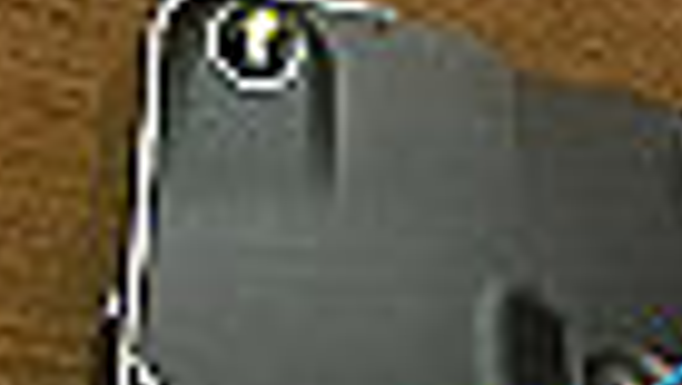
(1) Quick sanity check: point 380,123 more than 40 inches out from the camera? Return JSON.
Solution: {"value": false}
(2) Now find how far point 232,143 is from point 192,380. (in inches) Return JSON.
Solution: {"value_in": 5.5}
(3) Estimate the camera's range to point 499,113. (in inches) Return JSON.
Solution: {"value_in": 23.1}
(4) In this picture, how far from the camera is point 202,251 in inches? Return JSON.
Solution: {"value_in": 19.0}
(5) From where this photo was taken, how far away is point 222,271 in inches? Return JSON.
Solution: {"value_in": 18.9}
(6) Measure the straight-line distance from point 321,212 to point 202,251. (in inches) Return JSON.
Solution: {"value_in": 2.7}
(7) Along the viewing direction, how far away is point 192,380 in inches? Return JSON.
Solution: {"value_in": 17.5}
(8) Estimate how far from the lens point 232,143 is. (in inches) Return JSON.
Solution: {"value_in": 20.6}
